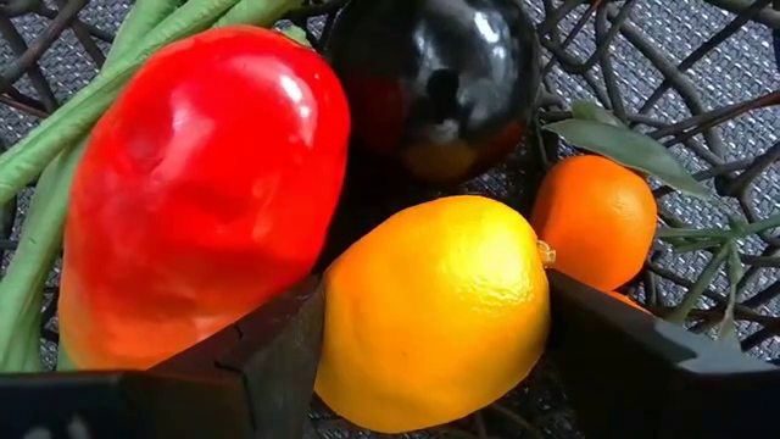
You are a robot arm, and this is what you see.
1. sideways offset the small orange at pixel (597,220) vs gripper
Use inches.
right: 1.7 in
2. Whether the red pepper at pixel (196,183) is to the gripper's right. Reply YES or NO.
NO
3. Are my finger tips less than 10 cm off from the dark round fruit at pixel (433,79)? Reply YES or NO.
YES
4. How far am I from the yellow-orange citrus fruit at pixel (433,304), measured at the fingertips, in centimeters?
2.4 cm
